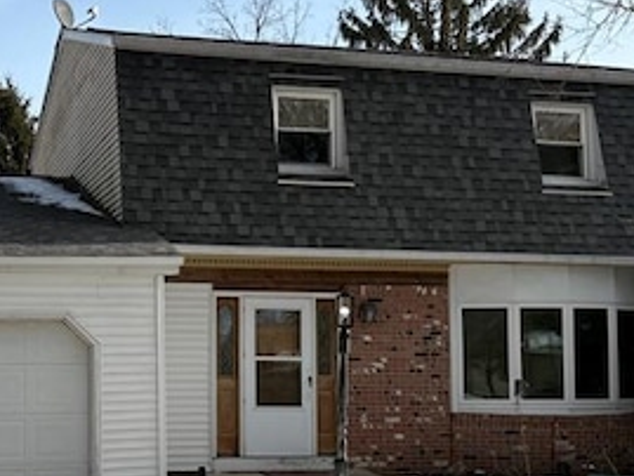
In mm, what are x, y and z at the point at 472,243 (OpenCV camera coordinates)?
(1947, 95, 12887)

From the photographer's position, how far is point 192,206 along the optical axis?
463 inches

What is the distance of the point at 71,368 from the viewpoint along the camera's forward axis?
10073 millimetres

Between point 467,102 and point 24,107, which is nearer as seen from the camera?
point 467,102

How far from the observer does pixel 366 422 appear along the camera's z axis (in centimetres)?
1263

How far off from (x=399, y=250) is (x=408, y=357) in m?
1.47

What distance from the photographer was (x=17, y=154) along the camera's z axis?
83.0 feet

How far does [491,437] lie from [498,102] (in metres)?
4.57

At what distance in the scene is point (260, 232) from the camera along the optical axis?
1194 cm

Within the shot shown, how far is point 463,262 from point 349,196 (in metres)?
1.72

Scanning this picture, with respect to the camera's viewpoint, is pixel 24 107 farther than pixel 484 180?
Yes

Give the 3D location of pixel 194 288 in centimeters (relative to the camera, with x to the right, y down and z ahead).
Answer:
(-155, 64, 1218)

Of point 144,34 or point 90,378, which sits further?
point 144,34

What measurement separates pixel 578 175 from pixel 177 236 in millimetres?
6061

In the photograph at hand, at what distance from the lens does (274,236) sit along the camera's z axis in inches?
471

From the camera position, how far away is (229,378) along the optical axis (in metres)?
12.3

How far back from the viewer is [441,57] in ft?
45.1

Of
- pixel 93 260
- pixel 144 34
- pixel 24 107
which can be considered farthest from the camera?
pixel 24 107

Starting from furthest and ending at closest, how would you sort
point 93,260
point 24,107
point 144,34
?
point 24,107 > point 144,34 > point 93,260

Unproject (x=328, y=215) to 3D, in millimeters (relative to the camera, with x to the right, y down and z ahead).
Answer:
(124, -272, 12374)

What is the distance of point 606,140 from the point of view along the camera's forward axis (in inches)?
564

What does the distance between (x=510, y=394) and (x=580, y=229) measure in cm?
237

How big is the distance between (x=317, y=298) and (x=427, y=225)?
1.68 metres
